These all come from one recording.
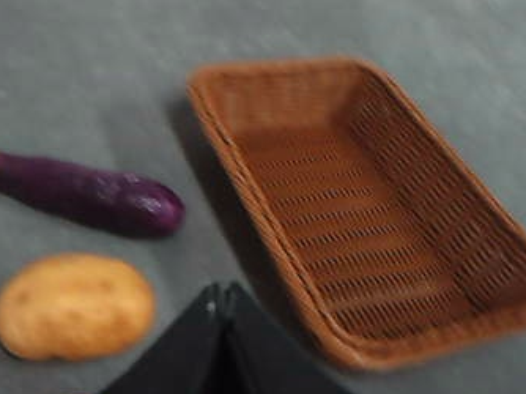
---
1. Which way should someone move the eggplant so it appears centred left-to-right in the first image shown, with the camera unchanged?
right
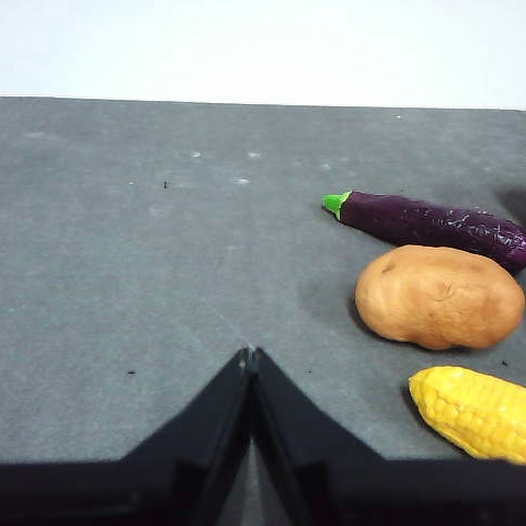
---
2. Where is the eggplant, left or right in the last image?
right
